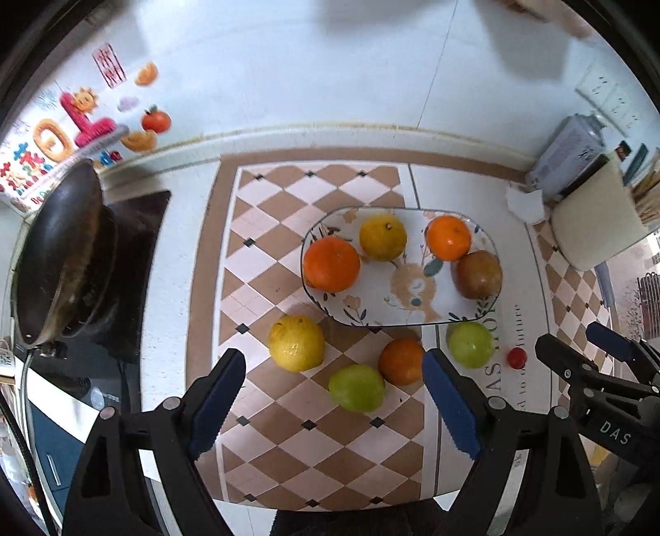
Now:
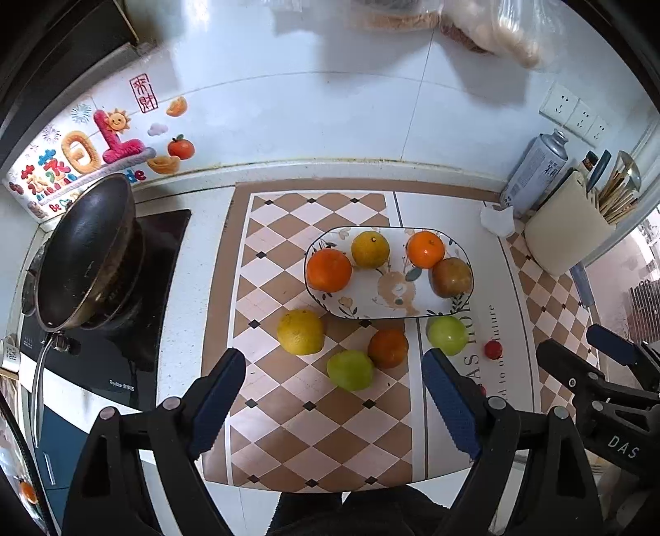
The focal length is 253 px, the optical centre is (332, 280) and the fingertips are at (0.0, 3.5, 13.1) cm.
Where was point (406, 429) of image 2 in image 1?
[417, 447]
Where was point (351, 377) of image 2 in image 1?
[357, 398]
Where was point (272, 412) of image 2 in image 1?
[266, 430]
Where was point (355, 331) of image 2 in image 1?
[363, 337]
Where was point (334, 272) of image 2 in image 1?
[338, 269]
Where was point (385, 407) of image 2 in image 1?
[396, 425]
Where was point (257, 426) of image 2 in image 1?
[250, 445]
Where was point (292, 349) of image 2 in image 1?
[285, 365]
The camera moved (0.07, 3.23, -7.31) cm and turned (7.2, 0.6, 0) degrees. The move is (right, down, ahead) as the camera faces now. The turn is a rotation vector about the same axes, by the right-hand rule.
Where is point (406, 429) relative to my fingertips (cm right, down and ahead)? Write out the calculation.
Same point in image 1: (417, 447)
Lens distortion: too large to triangulate
Estimated depth ≈ 30.0 cm
Right of the camera ≈ 10.4 cm
Down from the camera ≈ 20.9 cm
From the fingertips = (right, down, depth) - fingertips = (10.4, 20.9, 30.0) - (0.0, 3.5, 13.1) = (10.4, 17.4, 16.9) cm
Between the fingers? no
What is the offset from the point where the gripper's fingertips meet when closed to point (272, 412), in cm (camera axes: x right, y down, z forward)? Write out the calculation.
Same point in image 1: (266, 430)
Lens distortion: too large to triangulate
Estimated depth ≈ 30.8 cm
Right of the camera ≈ -8.3 cm
Down from the camera ≈ 18.2 cm
From the fingertips = (right, down, depth) - fingertips = (-8.3, 18.2, 30.8) - (0.0, 3.5, 13.1) = (-8.3, 14.7, 17.7) cm
Between the fingers? no
